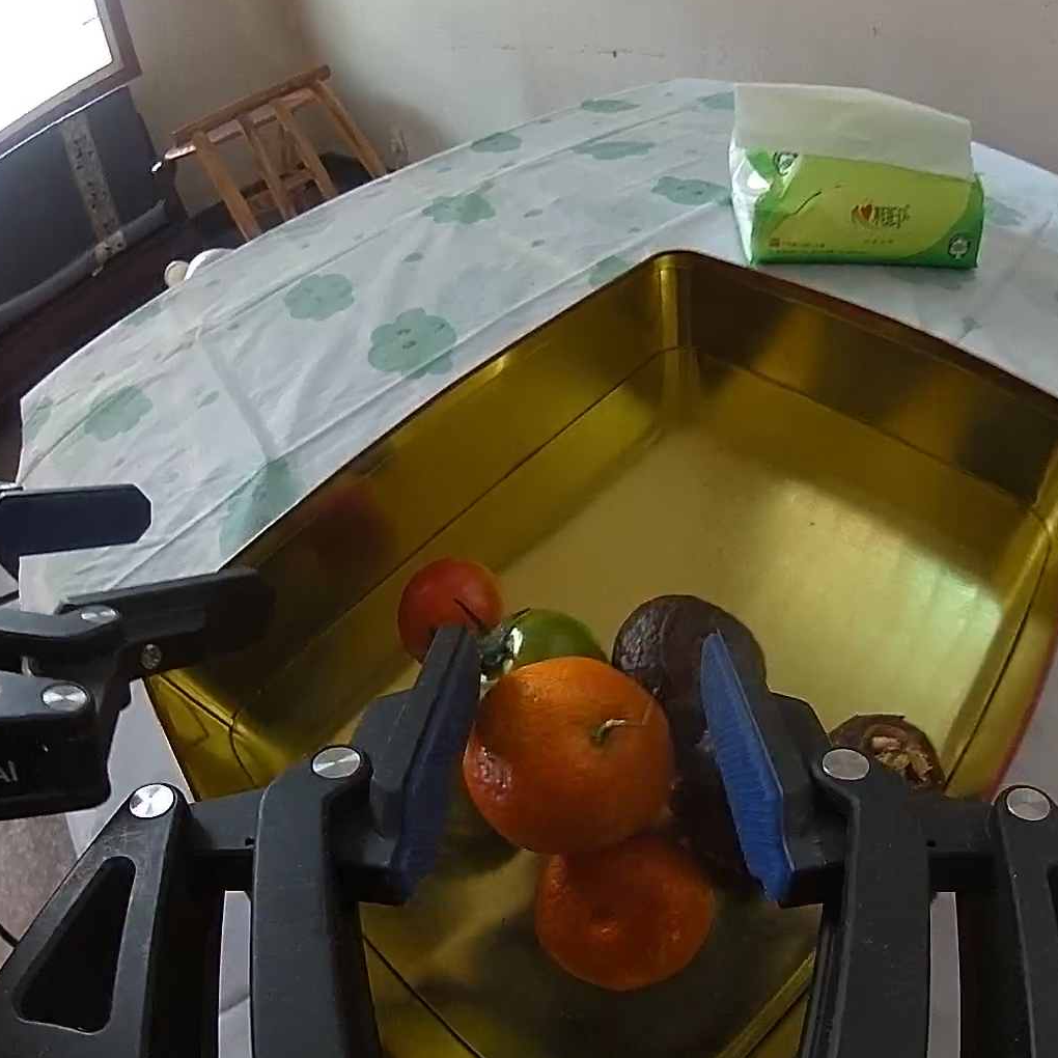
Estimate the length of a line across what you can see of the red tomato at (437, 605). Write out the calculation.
True size: about 3.0 cm
Edges: (397, 624), (496, 580)
Size in pixels = sqrt((496 - 397)^2 + (624 - 580)^2) = 108 px
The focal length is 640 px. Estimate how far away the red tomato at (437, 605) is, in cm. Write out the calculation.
Depth = focal length * true size / size in pixels = 640 * 3.0 / 108 = 17.8 cm
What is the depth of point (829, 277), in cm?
30.3
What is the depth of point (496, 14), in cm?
114.7
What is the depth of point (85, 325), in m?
1.578
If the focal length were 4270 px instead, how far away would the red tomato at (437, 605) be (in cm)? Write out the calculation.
Depth = focal length * true size / size in pixels = 4270 * 3.0 / 108 = 118.6 cm
